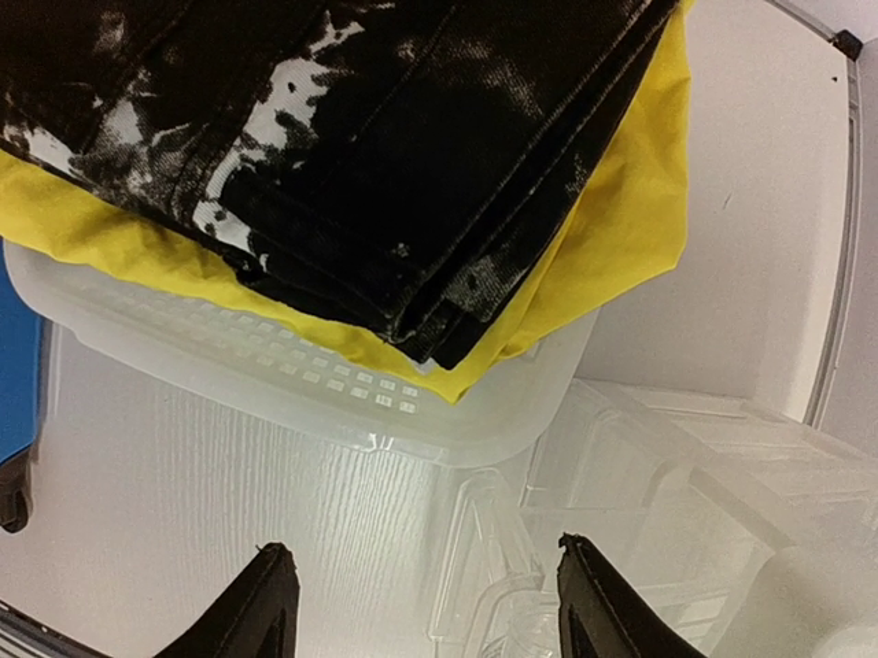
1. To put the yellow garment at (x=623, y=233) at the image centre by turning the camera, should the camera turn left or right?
right
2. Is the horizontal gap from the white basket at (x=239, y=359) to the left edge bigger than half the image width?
no
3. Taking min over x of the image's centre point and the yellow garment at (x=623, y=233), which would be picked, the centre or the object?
the centre
